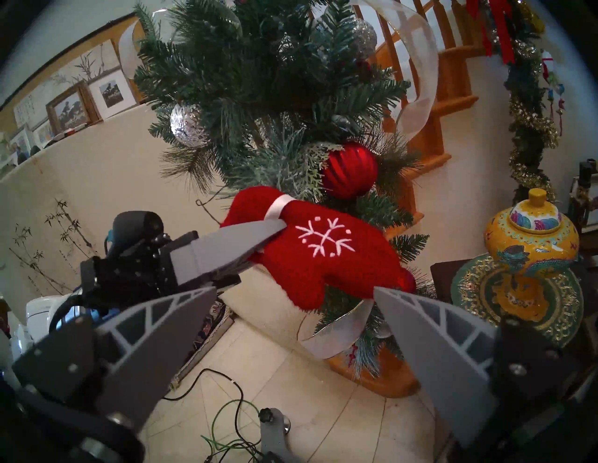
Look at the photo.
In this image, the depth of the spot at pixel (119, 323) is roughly 65 millimetres.
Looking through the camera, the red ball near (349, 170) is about 270 millimetres away.
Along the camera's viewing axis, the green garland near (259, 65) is 267 millimetres out.
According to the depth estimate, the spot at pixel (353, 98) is 254 millimetres from the camera.
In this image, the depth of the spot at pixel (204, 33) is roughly 242 millimetres.
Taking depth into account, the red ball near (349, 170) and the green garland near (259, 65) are 176 millimetres apart.
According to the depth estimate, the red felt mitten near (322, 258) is 111 millimetres from the camera.
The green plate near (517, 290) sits 310 millimetres from the camera.
